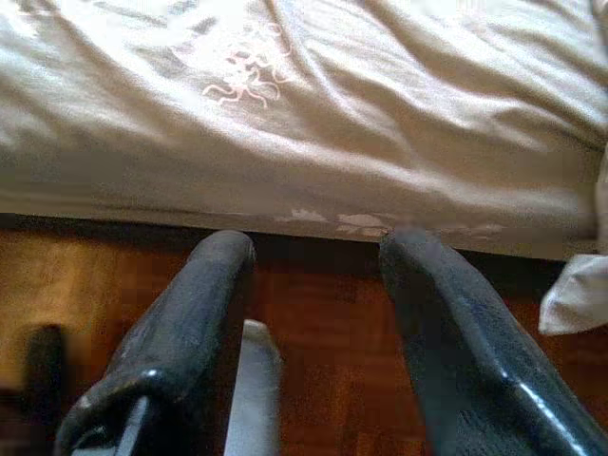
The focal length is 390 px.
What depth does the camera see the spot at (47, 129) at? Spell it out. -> two hundred twenty millimetres
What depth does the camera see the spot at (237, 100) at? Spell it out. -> two hundred fifteen millimetres
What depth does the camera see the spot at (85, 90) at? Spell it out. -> two hundred eleven millimetres
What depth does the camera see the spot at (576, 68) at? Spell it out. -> two hundred nineteen millimetres
